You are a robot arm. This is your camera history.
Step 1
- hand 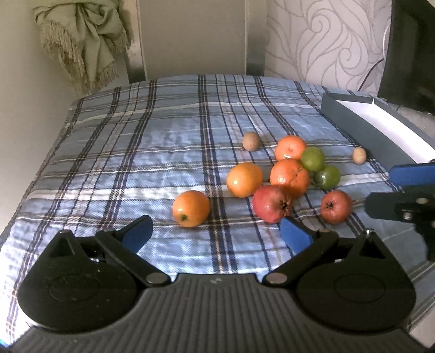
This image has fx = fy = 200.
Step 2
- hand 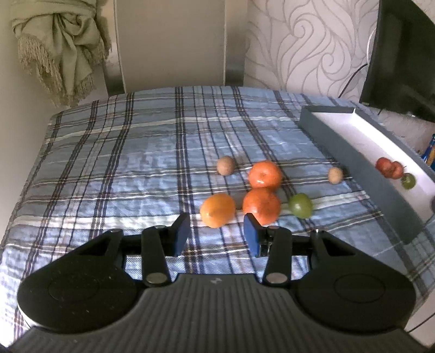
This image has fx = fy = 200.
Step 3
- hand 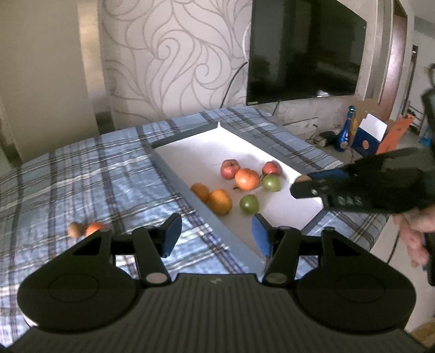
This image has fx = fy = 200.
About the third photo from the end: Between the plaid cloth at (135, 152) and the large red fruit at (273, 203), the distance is 19.3 centimeters.
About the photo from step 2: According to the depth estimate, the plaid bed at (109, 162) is 27.7 centimeters from the camera.
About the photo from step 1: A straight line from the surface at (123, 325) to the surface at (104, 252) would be 4.5 centimeters long.
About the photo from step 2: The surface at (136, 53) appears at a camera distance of 44.8 centimeters.
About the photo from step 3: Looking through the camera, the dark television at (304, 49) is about 67.1 centimeters away.
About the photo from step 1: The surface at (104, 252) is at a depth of 7.4 centimeters.
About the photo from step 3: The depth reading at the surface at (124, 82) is 52.4 centimeters.
